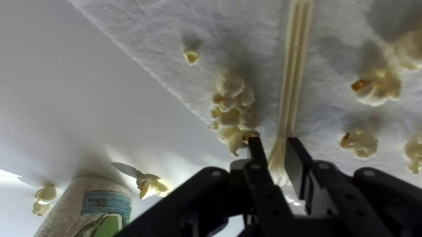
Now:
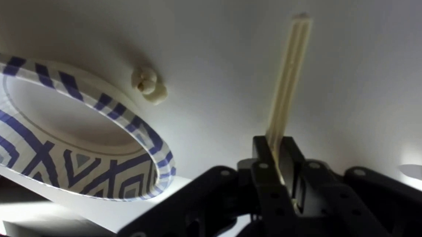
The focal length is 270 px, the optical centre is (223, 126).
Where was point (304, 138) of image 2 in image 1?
[21, 118]
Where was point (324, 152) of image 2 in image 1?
[48, 136]
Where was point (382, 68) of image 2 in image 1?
[51, 66]
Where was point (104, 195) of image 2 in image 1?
out of view
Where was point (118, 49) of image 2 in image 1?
out of view
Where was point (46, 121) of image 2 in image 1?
out of view
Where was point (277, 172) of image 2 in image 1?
on the gripper
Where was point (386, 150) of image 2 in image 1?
[98, 144]
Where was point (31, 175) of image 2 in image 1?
out of view
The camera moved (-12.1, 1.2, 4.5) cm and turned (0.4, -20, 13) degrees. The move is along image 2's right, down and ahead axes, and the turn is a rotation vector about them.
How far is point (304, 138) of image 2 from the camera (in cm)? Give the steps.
Match in image 1: (21, 118)
Lens distortion: small
With the camera's turn undone = (21, 118) rotated by (-0.4, 20, -13) degrees = (144, 150)
Shift in x = 144 - 304 = -160 px
Pixels from centre = 144 - 223 = -79 px
Depth = (focal length * move right - pixels from centre * move ahead) / shift = (270 * (-12.1) - (-79) * 4.5) / (-160) = (-3267 - (-355.5)) / (-160) = -2911.5 / (-160) = 18.2 cm
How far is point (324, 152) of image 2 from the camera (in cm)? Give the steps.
Match in image 1: (48, 136)
Lens distortion: small
With the camera's turn undone = (48, 136) rotated by (-0.4, 20, -13) degrees = (166, 160)
Shift in x = 166 - 324 = -158 px
Pixels from centre = 166 - 223 = -57 px
Depth = (focal length * move right - pixels from centre * move ahead) / shift = (270 * (-12.1) - (-57) * 4.5) / (-158) = (-3267 - (-256.5)) / (-158) = -3010.5 / (-158) = 19.1 cm
